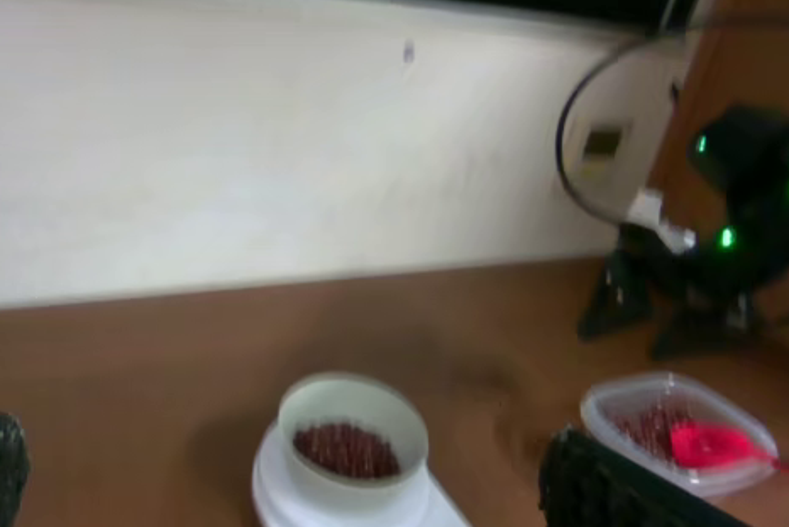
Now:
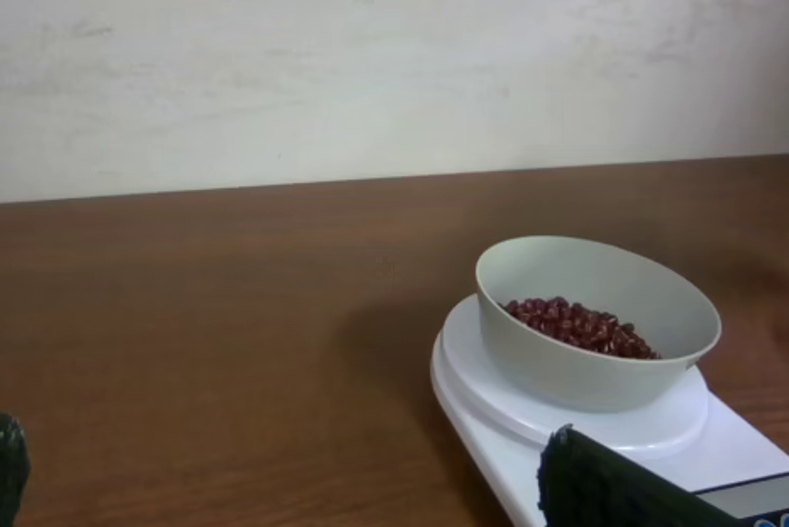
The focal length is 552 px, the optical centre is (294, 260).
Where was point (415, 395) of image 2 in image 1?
[240, 501]
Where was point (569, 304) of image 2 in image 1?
[351, 427]
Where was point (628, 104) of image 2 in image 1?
[426, 226]
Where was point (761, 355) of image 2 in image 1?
[482, 447]
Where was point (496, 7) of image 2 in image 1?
[322, 158]
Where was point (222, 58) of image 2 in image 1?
[93, 195]
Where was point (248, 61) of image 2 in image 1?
[116, 198]
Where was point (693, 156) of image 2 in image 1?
[476, 262]
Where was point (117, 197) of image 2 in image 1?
out of view
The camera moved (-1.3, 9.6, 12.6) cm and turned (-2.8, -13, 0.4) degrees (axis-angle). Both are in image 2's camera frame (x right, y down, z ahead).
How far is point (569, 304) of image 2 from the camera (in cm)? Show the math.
In image 1: (351, 427)
Lens distortion: small
Without the rotation = (351, 427) rotated by (2.8, 13, -0.4) degrees = (482, 405)
Disparity in y = 405 - 304 = 101 px
Pixels from centre = 405 - 260 = 145 px
Depth = (focal length * move down - pixels from centre * move ahead) / disparity = (552 * 9.6 - 145 * 12.6) / 101 = (5299.2 - 1827) / 101 = 3472.2 / 101 = 34.4 cm
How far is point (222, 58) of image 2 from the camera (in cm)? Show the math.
In image 1: (93, 195)
Lens distortion: small
Without the rotation = (93, 195) rotated by (2.8, 13, -0.4) degrees = (225, 173)
Disparity in y = 173 - 58 = 115 px
Pixels from centre = 173 - 260 = -87 px
Depth = (focal length * move down - pixels from centre * move ahead) / disparity = (552 * 9.6 - (-87) * 12.6) / 115 = (5299.2 - (-1096.2)) / 115 = 6395.4 / 115 = 55.6 cm
